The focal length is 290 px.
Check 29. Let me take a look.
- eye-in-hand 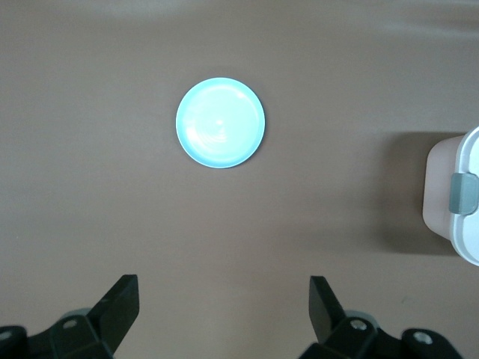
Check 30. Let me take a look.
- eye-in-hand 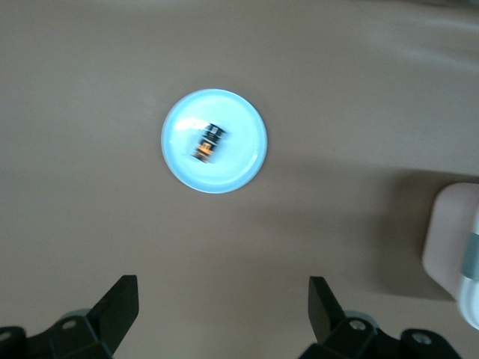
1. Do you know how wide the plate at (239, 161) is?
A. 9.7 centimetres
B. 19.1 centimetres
B. 19.1 centimetres
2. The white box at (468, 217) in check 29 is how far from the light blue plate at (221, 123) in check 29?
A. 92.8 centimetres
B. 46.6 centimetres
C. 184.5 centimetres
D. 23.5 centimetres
B. 46.6 centimetres
